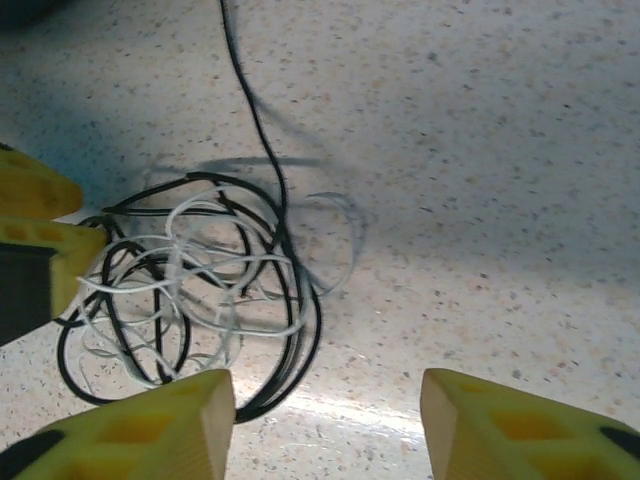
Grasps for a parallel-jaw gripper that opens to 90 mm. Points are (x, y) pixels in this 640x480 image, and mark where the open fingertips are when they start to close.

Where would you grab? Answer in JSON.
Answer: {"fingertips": [[245, 370], [303, 418]]}

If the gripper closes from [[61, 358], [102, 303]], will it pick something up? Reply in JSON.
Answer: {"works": false, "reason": "slips"}

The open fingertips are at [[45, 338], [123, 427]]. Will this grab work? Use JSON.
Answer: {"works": true}

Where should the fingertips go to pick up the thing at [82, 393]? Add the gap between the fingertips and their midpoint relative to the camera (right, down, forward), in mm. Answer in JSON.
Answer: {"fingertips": [[70, 398], [95, 363]], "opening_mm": 29, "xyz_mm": [-139, 80, 226]}

